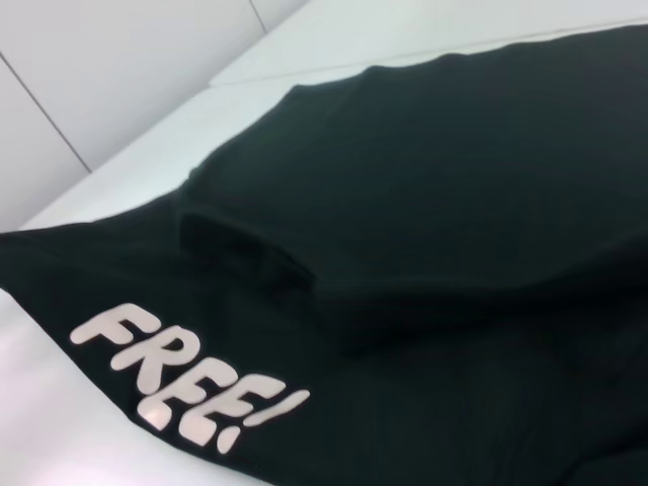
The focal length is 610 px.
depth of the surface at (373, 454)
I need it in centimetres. 27.0 centimetres
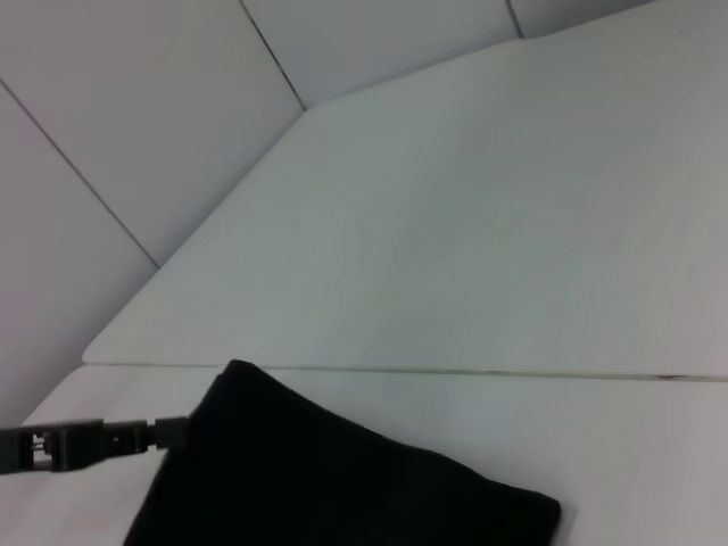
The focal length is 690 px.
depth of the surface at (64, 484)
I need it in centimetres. 64.3 centimetres
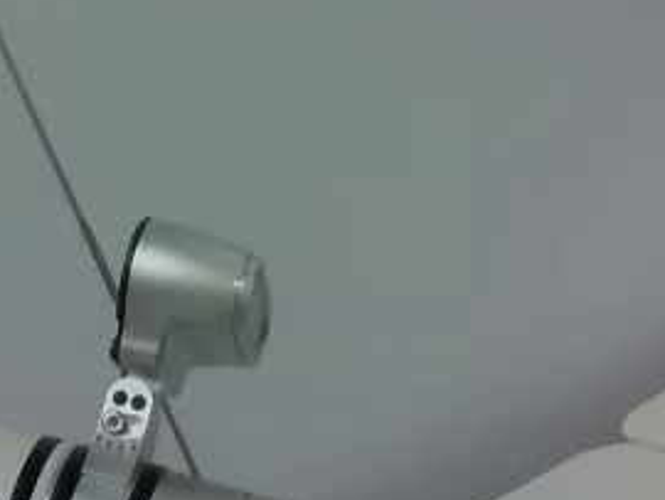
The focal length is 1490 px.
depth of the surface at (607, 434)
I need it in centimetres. 92.3 centimetres
